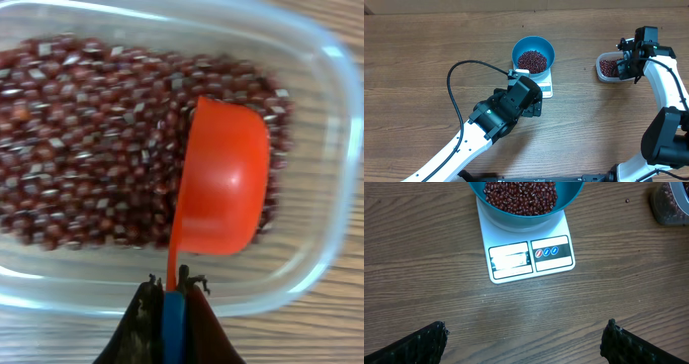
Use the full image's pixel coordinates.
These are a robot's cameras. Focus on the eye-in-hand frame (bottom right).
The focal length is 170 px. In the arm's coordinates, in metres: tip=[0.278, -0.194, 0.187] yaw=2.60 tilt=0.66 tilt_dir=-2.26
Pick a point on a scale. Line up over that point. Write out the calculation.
Scale: pixel (532, 257)
Where the gripper would land: (514, 314)
Error right in the picture ≈ 0.029 m
Error up in the picture ≈ 0.096 m
Picture right, in the arm's axes = (cos(yaw), sin(yaw)) = (cos(2.60), sin(2.60)) = (-0.857, 0.516)
Picture up, in the arm's axes = (-sin(yaw), cos(yaw)) = (-0.516, -0.857)
Move = error right × picture right + error up × picture up = 0.029 × (-0.857, 0.516) + 0.096 × (-0.516, -0.857) = (-0.074, -0.067) m
Goal = tip + move = (0.278, -0.194) + (-0.074, -0.067) = (0.204, -0.261) m
Distance to move = √((-0.074)² + (-0.067)²) = 0.100 m
Lined up before moving (within 0.02 m)? 0.100 ≥ 0.02, so no
